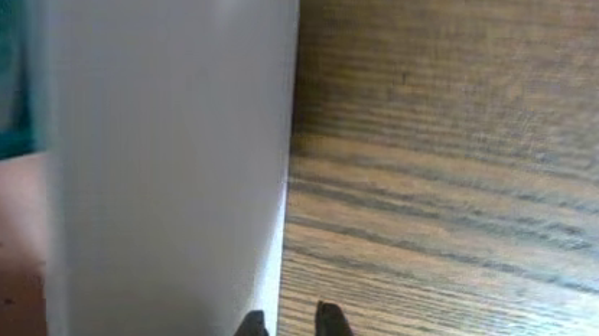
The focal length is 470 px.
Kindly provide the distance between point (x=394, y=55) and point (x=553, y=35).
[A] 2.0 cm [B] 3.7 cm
B
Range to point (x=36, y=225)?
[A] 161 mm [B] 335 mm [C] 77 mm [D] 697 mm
A
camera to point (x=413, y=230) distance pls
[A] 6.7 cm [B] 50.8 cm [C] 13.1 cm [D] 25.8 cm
C
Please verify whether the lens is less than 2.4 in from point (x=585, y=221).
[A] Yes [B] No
B
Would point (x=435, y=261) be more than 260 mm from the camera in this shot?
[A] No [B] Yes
A
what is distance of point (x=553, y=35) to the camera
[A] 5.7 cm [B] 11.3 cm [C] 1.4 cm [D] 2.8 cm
B
